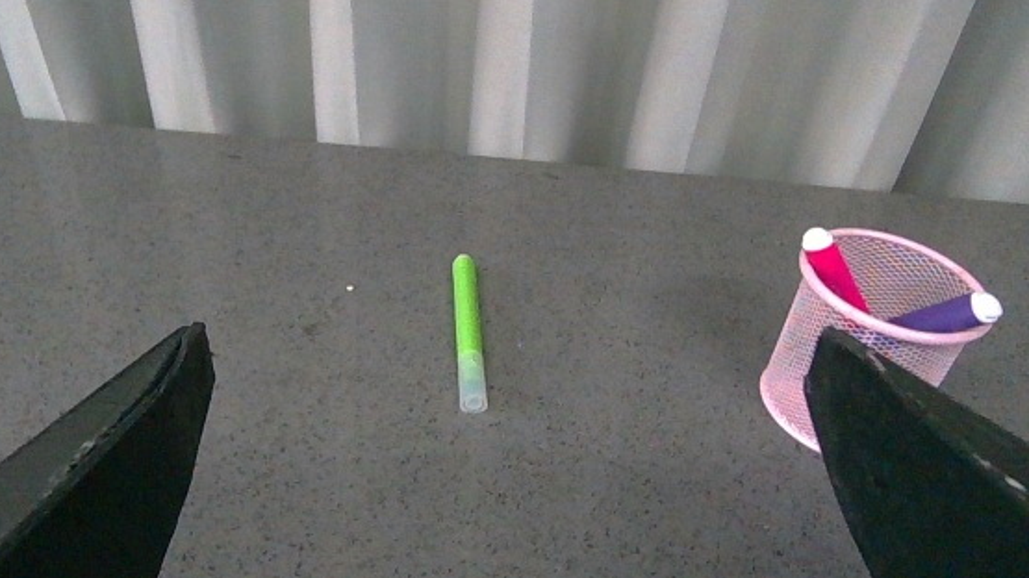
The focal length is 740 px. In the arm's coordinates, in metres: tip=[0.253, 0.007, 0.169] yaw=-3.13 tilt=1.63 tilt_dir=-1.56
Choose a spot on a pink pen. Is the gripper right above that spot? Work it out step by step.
Pink pen: pixel (825, 256)
Spot straight below the gripper: below the image
Error right in the image ~ 0.206 m
Error up in the image ~ 0.259 m
Image right, in the arm's axes = (cos(yaw), sin(yaw)) = (cos(-3.13), sin(-3.13)) = (-1.000, -0.012)
Image up, in the arm's axes = (-sin(yaw), cos(yaw)) = (0.012, -1.000)
Move = error right * image right + error up * image up = 0.206 * (-1.000, -0.012) + 0.259 * (0.012, -1.000) = (-0.203, -0.261) m
Target = tip + move = (0.253, 0.007) + (-0.203, -0.261) = (0.050, -0.254) m
Length of the move = sqrt((-0.203)**2 + (-0.261)**2) = 0.331 m
Lined up (within 0.02 m)? 0.331 >= 0.02, so no
